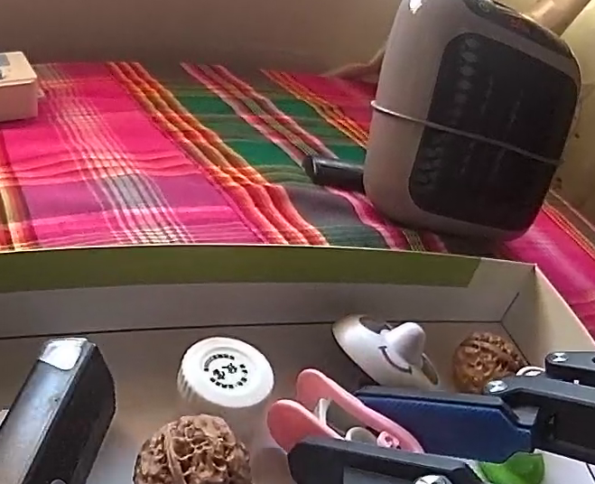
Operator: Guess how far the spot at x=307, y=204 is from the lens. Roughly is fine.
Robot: 29 cm
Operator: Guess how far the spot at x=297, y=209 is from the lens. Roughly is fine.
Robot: 28 cm
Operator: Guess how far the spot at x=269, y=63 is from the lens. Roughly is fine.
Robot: 55 cm
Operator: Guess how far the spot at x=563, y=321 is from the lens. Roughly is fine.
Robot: 22 cm
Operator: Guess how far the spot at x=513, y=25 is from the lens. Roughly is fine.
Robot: 25 cm
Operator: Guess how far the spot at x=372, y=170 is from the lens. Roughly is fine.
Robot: 29 cm
